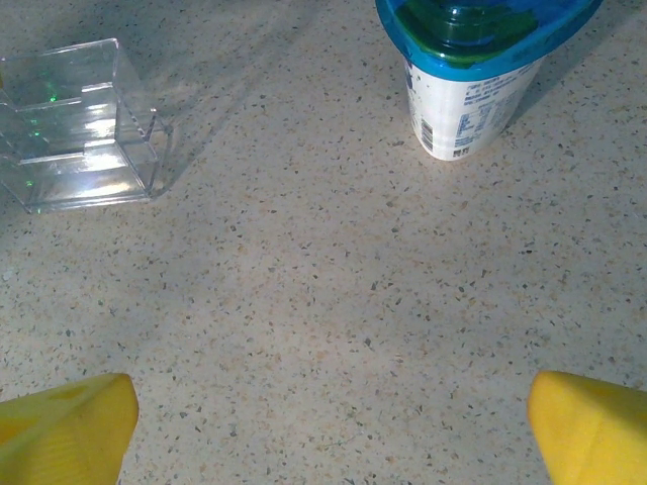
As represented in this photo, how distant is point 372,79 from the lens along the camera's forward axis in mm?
280

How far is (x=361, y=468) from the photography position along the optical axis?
0.20m

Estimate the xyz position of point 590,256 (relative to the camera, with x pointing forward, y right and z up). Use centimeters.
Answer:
(21.2, 14.4, -0.5)

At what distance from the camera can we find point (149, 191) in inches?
10.94

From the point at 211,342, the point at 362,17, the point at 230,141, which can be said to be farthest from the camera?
the point at 362,17

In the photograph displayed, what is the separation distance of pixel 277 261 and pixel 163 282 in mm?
75

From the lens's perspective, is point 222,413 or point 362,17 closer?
point 222,413

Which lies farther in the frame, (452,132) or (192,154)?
(192,154)

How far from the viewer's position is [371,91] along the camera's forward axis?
276mm

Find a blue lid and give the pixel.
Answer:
(467, 45)

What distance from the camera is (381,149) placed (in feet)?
0.85

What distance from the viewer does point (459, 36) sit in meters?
0.15

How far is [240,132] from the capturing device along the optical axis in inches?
11.13

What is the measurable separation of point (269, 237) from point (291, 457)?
12.4cm

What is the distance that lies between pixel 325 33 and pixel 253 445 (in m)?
0.29

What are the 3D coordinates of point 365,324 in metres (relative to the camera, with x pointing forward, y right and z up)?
(0.220, 0.022, -0.043)

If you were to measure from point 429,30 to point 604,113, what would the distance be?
0.15 meters

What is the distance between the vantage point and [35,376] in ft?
0.80
